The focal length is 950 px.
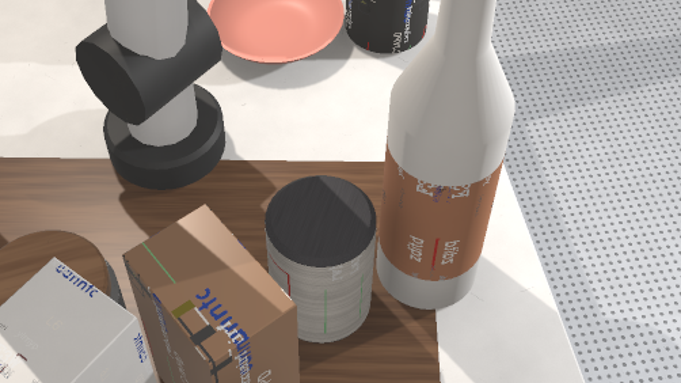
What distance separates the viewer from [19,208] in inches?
29.86

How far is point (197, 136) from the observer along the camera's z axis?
0.762m

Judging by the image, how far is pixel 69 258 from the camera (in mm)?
580

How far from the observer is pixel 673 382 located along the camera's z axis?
55.78 inches

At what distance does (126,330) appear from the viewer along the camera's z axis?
0.465 meters

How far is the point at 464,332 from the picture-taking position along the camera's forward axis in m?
0.700

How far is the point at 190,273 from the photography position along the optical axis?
1.785ft

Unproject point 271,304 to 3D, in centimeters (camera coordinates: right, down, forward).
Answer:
(-3.9, 6.4, 53.3)

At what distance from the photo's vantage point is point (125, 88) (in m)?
0.680

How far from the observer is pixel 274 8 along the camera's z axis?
0.901 meters
